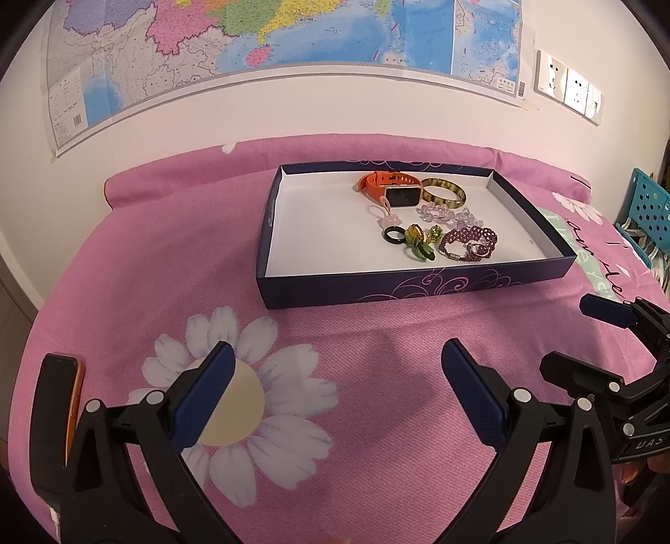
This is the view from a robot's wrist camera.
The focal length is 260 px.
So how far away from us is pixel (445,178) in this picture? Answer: 30.7 cm
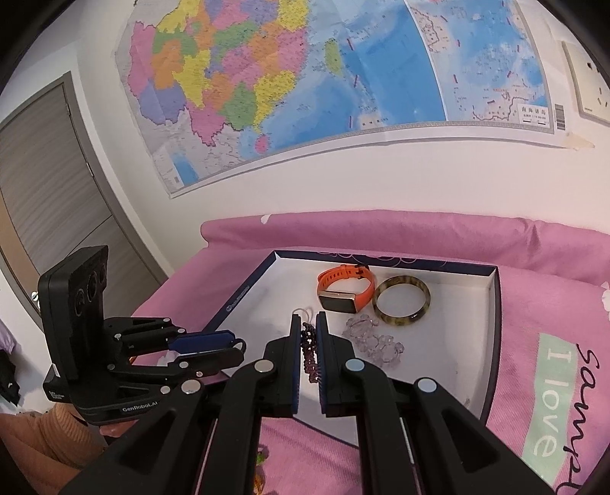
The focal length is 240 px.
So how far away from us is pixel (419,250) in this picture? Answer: 28.0 cm
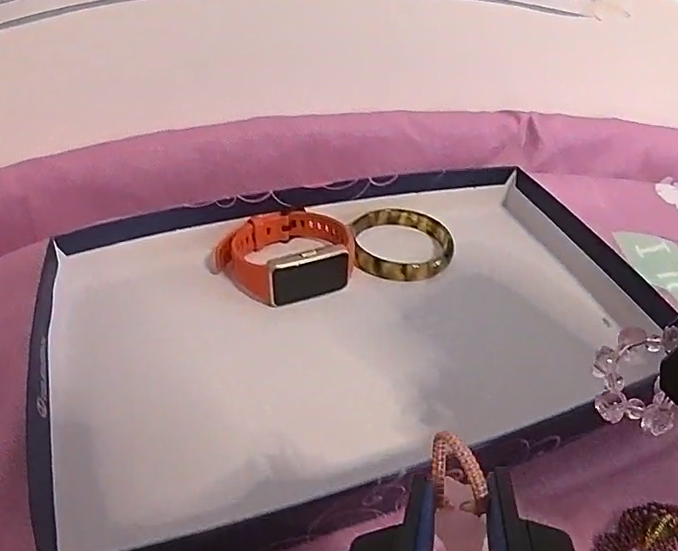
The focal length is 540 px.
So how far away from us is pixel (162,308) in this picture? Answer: 26.0 cm
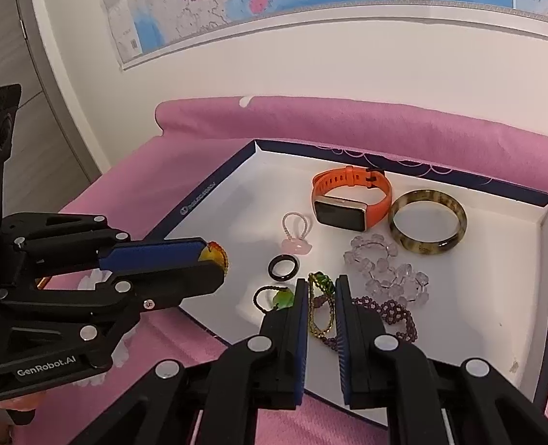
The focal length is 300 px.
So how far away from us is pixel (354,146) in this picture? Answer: 31.3 cm
